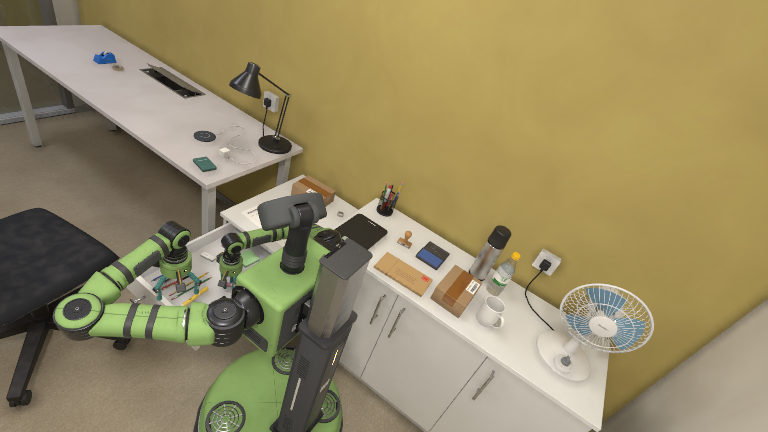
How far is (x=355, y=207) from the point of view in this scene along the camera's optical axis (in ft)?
6.740

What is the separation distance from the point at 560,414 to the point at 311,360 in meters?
0.887

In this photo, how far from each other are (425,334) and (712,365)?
985mm

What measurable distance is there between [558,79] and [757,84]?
0.519 meters

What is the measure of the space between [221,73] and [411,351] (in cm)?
182.3

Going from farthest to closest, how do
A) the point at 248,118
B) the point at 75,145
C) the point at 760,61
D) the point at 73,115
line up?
the point at 73,115 > the point at 75,145 > the point at 248,118 > the point at 760,61

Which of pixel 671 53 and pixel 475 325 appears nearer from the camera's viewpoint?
pixel 671 53

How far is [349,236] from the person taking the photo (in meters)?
1.612

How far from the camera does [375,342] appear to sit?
1.693 m

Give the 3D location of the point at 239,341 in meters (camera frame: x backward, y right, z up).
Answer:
(-1.914, -0.721, -0.626)

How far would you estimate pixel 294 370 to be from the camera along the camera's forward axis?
1168 millimetres

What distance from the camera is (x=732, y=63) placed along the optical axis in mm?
1084

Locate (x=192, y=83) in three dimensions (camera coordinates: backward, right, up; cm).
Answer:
(-229.6, -114.6, 79.3)

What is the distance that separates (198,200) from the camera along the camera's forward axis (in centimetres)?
262.3

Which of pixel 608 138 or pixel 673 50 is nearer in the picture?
pixel 673 50

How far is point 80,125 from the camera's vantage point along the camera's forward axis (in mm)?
2901

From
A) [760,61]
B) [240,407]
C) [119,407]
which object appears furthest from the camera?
[119,407]

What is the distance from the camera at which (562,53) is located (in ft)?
4.222

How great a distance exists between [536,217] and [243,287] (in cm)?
114.5

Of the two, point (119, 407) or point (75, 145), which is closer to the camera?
point (119, 407)

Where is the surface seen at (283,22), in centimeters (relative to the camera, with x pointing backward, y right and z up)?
(-182.5, -47.8, 92.1)

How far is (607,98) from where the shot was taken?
1271mm

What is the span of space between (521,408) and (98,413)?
163.8 centimetres
